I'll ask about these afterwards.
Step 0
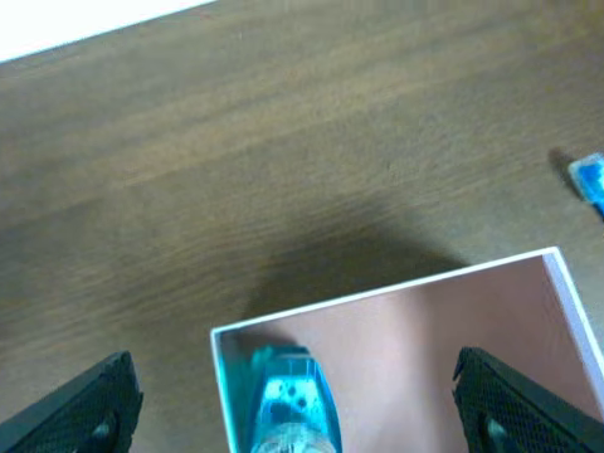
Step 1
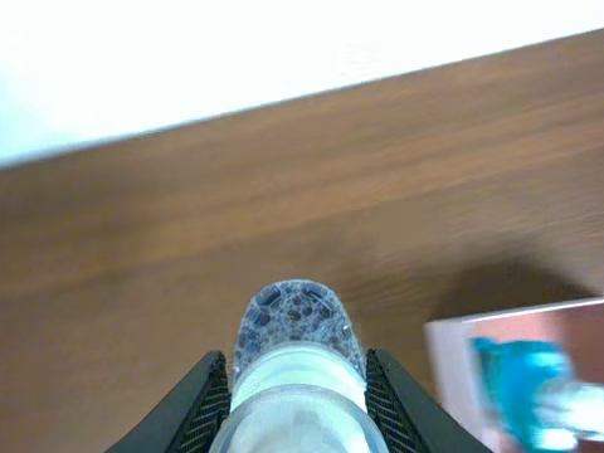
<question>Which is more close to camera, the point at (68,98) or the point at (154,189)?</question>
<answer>the point at (68,98)</answer>
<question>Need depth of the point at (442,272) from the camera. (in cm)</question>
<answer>42.6 centimetres</answer>
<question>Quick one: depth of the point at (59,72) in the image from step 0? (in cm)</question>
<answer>35.1 centimetres</answer>
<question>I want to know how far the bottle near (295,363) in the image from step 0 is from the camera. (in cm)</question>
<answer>17.4 centimetres</answer>
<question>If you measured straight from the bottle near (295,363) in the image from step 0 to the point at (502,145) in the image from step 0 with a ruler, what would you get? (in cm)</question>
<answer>26.8 centimetres</answer>
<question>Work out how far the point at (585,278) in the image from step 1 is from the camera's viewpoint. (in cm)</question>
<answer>42.7 centimetres</answer>
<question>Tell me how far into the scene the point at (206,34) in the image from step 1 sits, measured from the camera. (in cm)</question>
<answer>34.9 centimetres</answer>
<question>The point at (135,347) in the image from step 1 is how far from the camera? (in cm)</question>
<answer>40.5 centimetres</answer>
